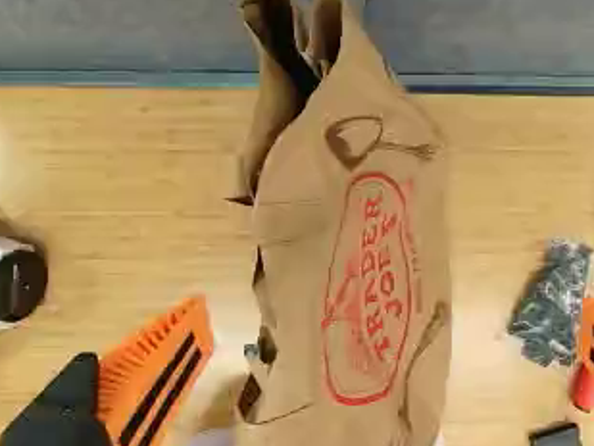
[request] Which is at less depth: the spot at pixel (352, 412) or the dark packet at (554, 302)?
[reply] spot at pixel (352, 412)
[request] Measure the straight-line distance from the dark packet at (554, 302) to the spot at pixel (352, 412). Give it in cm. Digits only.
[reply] 32.3
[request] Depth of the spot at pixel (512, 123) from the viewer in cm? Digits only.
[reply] 53.0
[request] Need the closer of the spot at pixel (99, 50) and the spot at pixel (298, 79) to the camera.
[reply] spot at pixel (298, 79)
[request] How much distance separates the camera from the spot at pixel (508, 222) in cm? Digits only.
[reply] 53.3
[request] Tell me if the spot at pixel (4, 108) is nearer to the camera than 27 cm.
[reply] no
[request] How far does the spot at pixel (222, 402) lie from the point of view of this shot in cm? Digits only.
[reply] 57.9
